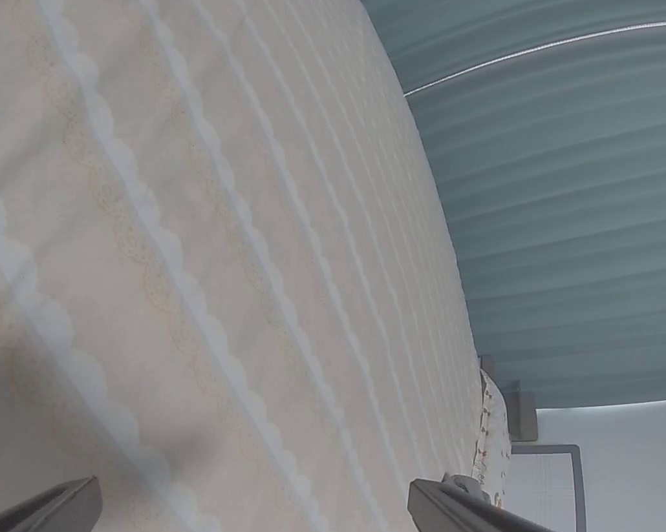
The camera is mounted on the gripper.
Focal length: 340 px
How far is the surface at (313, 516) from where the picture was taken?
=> The camera is 23.1 centimeters from the surface at (313, 516).
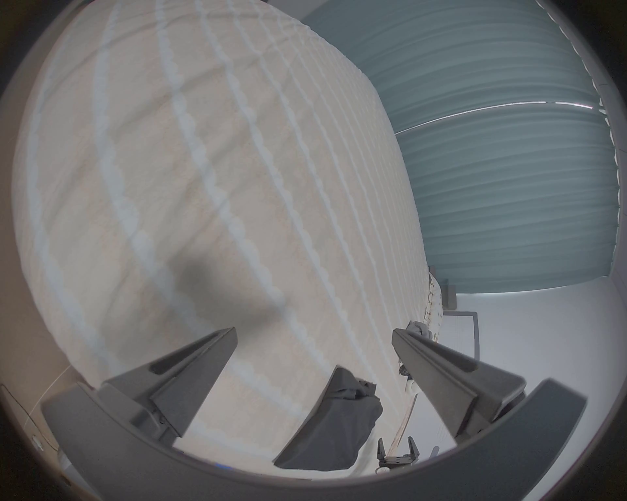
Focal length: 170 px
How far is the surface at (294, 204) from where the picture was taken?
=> The camera is 20.8 centimeters from the surface at (294, 204).
